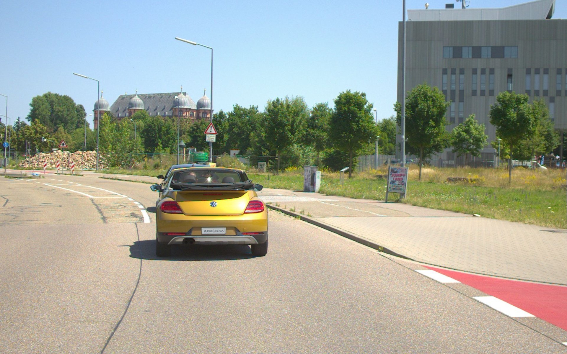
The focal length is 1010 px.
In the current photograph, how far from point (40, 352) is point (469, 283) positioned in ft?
21.5

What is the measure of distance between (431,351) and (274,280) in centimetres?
515

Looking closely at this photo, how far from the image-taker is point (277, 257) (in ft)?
51.8

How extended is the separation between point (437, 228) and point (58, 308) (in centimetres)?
1220

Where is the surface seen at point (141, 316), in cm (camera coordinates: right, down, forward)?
(-143, 145, 1031)

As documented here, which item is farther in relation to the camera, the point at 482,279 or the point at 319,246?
the point at 319,246

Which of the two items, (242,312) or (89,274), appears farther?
(89,274)

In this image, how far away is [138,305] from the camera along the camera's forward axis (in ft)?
36.3

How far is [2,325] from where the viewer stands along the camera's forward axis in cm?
961

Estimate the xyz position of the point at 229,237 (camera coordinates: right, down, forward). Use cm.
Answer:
(-77, 94, 1497)

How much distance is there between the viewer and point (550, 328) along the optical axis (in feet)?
31.3

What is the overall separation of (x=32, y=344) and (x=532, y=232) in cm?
1349

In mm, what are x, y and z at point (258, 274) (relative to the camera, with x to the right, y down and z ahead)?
(-321, 1382, 13870)

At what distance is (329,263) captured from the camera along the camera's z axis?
1555 cm

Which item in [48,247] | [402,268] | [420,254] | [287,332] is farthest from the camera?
[48,247]

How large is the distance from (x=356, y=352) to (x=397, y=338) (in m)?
0.84

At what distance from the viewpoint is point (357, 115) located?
7912 cm

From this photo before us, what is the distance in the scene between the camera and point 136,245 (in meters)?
18.4

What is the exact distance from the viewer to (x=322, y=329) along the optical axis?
946 centimetres

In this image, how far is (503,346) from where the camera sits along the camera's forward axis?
28.3 ft

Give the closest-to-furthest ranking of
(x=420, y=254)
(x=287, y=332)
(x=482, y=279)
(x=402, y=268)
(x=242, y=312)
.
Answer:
(x=287, y=332) → (x=242, y=312) → (x=482, y=279) → (x=402, y=268) → (x=420, y=254)

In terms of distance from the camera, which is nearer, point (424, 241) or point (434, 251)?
point (434, 251)

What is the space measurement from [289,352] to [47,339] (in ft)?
7.08
